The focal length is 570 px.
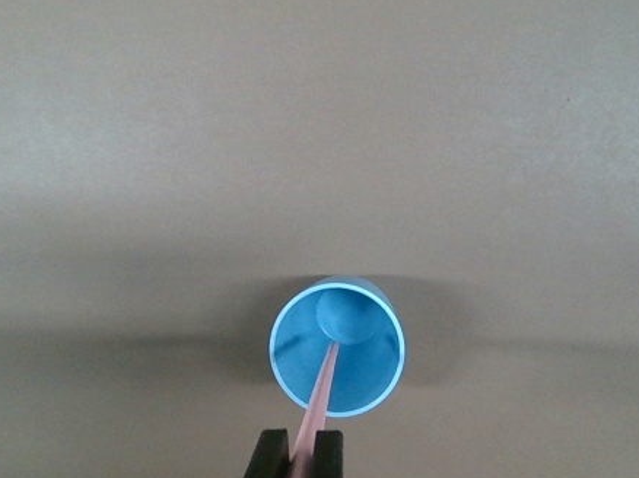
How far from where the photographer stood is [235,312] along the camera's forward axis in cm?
43.4

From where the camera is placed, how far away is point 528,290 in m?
0.404

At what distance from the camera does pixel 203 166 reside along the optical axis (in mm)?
426

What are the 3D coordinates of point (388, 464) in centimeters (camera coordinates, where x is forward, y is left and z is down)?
(43.1, -5.4, 17.5)

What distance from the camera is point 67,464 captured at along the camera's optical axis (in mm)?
466

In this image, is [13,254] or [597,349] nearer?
[597,349]

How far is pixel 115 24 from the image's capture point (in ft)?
1.388

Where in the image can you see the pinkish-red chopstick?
(311, 424)

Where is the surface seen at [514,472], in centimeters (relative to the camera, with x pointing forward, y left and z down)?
(41.9, -14.8, 17.9)

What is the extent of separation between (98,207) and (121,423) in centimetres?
17.4

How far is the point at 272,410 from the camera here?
1.438 feet

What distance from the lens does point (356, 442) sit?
17.03 inches

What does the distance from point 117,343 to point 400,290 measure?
227mm

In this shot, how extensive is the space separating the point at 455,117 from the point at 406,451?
0.253 meters

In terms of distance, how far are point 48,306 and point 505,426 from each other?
0.368 m

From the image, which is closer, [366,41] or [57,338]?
[366,41]

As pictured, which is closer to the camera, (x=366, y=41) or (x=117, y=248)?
(x=366, y=41)

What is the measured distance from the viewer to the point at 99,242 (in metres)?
0.442
